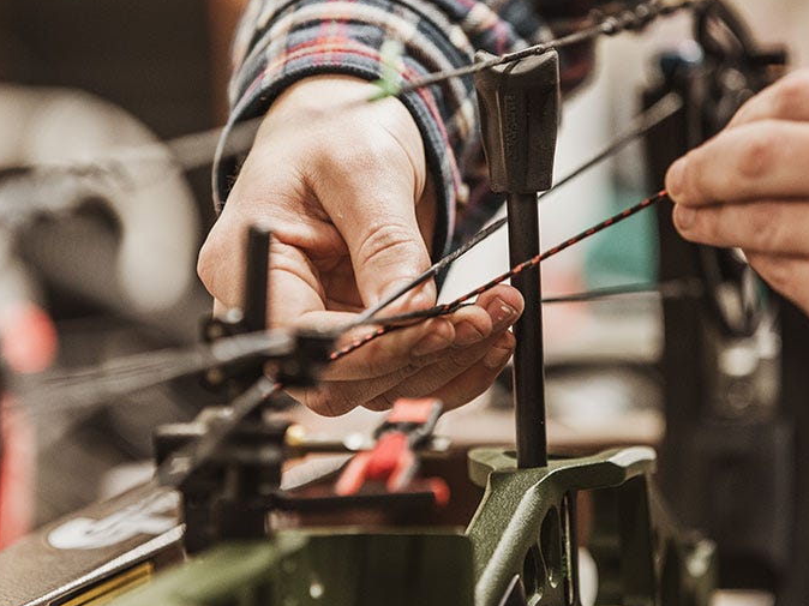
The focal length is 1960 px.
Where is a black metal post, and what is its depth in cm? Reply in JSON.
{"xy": [522, 180], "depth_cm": 77.6}
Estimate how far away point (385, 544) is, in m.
0.693
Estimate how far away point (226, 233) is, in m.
0.806
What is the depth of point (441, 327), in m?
0.740
